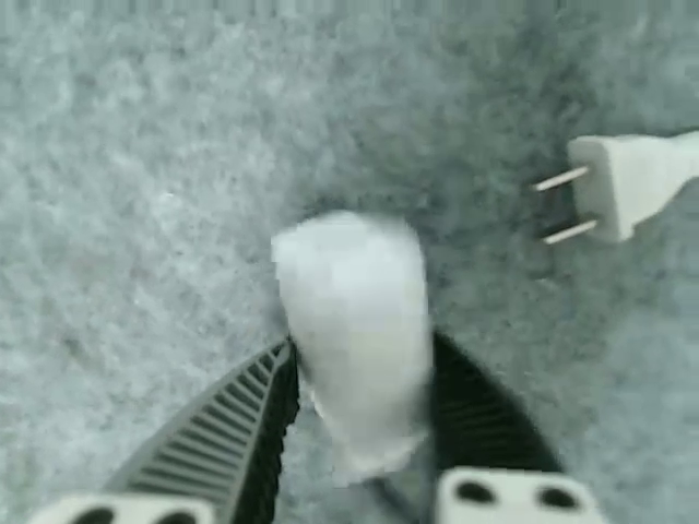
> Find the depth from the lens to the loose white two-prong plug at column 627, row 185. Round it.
The distance from the camera to the loose white two-prong plug at column 627, row 185 is 4 inches.
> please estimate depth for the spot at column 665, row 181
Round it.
In camera coordinates, the spot at column 665, row 181 has a depth of 4 inches.
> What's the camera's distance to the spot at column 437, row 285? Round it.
The camera is separated from the spot at column 437, row 285 by 5 inches.
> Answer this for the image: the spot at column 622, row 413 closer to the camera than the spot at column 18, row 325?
no
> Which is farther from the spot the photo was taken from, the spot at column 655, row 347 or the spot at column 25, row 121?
Of the spot at column 655, row 347 and the spot at column 25, row 121, the camera is farther from the spot at column 655, row 347.
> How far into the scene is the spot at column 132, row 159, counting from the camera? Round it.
From the lens, the spot at column 132, row 159 is about 4 inches away.
